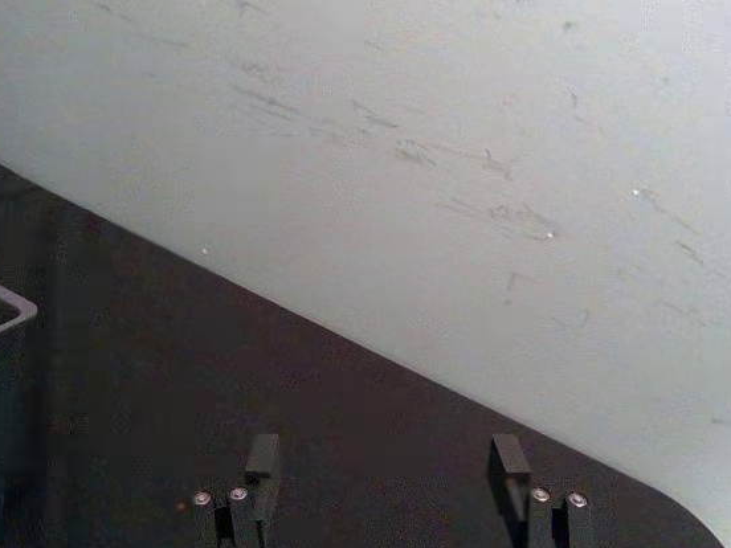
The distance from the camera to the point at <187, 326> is 39 cm.
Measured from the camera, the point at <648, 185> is 36 cm away.
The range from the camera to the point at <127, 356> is 34 cm.
